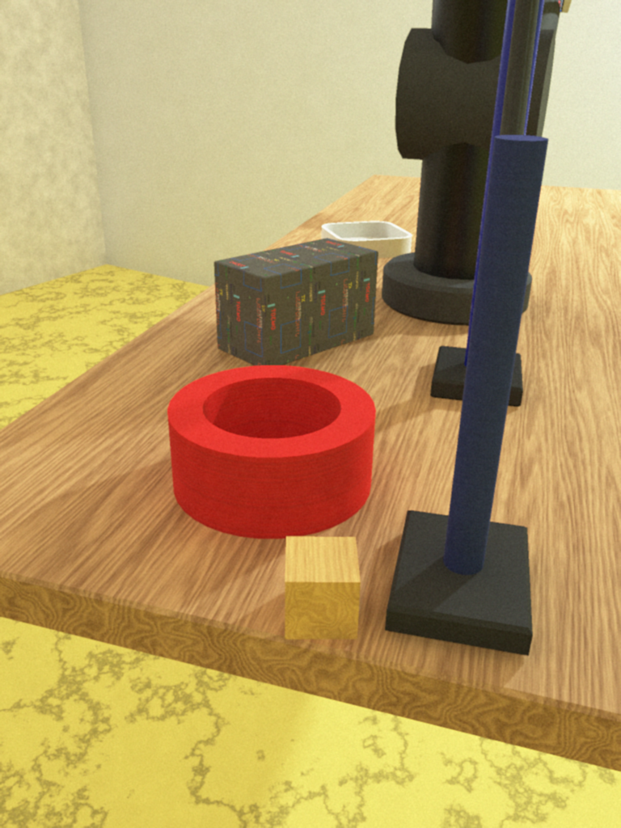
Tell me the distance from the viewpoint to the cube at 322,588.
299 millimetres
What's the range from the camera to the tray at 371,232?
954 millimetres
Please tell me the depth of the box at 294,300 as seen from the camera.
561 millimetres
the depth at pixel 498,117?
463 millimetres
